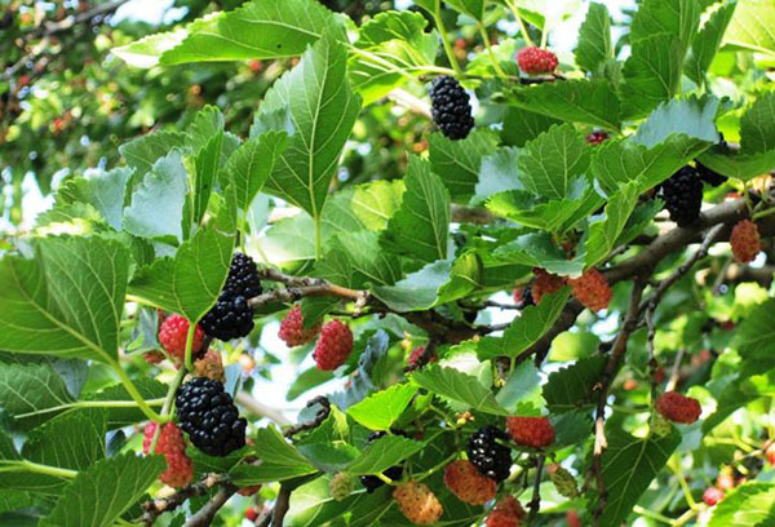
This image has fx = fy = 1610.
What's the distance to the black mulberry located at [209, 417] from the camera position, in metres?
0.427 metres
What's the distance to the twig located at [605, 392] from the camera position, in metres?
0.522 metres
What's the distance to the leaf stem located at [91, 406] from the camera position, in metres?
0.456 metres
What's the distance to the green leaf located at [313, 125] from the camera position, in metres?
0.475 metres
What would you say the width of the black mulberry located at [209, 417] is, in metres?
0.015 metres
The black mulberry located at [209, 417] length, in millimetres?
22 millimetres
